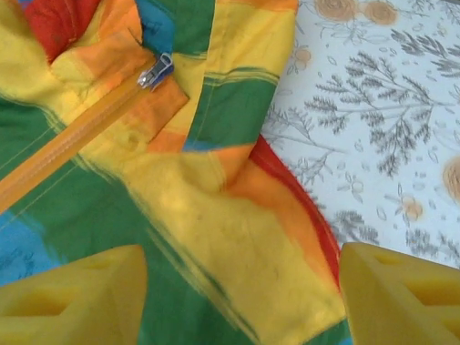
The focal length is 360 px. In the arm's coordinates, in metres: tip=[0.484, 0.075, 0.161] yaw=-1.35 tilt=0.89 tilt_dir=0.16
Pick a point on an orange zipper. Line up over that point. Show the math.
Orange zipper: at (120, 99)
Where the gripper would land: (227, 280)
Error right in the image ≈ -0.071 m
Error up in the image ≈ 0.112 m
Image right, in the arm's axes = (cos(yaw), sin(yaw)) = (cos(-1.35), sin(-1.35)) = (0.219, -0.976)
Image up, in the arm's axes = (-sin(yaw), cos(yaw)) = (0.976, 0.219)
Move = error right × image right + error up × image up = -0.071 × (0.219, -0.976) + 0.112 × (0.976, 0.219) = (0.094, 0.094) m
Target = tip + move = (0.484, 0.075) + (0.094, 0.094) = (0.578, 0.169) m
Distance to move = √(0.094² + 0.094²) = 0.133 m
Lined up before the move (within 0.02 m)? 0.133 ≥ 0.02, so no
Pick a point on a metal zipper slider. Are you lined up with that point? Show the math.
Metal zipper slider: at (150, 78)
Where the gripper would land: (227, 280)
Error right in the image ≈ -0.052 m
Error up in the image ≈ 0.126 m
Image right, in the arm's axes = (cos(yaw), sin(yaw)) = (cos(-1.35), sin(-1.35)) = (0.219, -0.976)
Image up, in the arm's axes = (-sin(yaw), cos(yaw)) = (0.976, 0.219)
Move = error right × image right + error up × image up = -0.052 × (0.219, -0.976) + 0.126 × (0.976, 0.219) = (0.112, 0.078) m
Target = tip + move = (0.484, 0.075) + (0.112, 0.078) = (0.596, 0.153) m
Distance to move = √(0.112² + 0.078²) = 0.136 m
Lined up (within 0.02 m)? 0.136 ≥ 0.02, so no
